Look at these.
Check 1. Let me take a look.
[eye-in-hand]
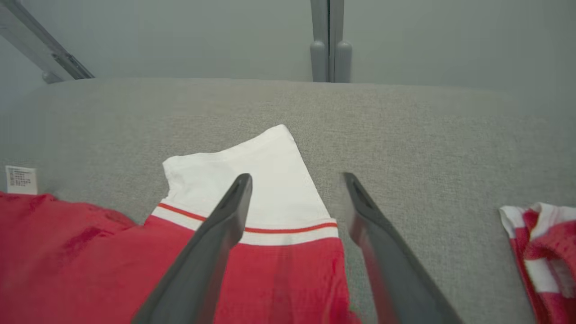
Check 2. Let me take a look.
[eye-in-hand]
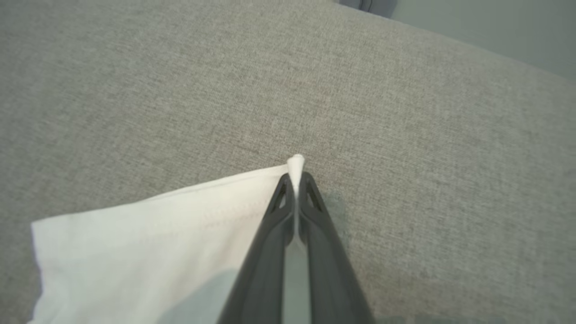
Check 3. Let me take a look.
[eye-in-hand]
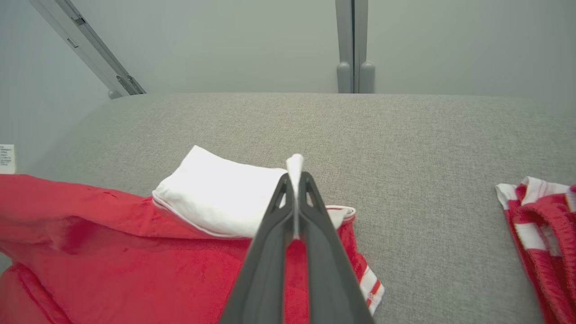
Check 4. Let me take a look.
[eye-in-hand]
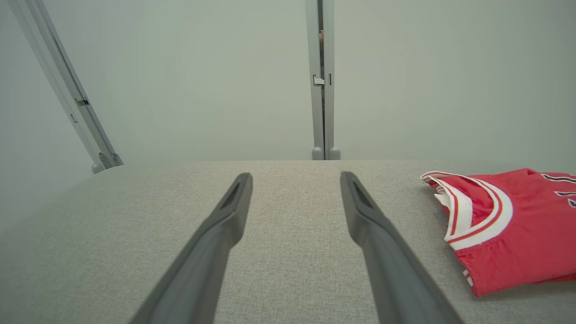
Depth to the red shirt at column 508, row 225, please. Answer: roughly 22.5 centimetres
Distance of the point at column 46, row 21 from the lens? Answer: roughly 74.2 centimetres
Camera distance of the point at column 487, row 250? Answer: roughly 21.6 centimetres
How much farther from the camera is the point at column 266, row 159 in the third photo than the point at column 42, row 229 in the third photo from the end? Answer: 18.5 centimetres
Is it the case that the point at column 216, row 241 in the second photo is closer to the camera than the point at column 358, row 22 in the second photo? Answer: yes
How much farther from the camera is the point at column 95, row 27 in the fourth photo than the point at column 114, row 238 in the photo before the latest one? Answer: 50.4 centimetres
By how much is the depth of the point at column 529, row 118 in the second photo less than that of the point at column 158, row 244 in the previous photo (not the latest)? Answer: 10.9 centimetres
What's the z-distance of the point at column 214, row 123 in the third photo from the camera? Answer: roughly 35.7 centimetres
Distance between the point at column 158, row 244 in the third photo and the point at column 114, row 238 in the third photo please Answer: roughly 6.1 centimetres
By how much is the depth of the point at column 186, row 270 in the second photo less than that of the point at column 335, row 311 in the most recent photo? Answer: 13.0 centimetres
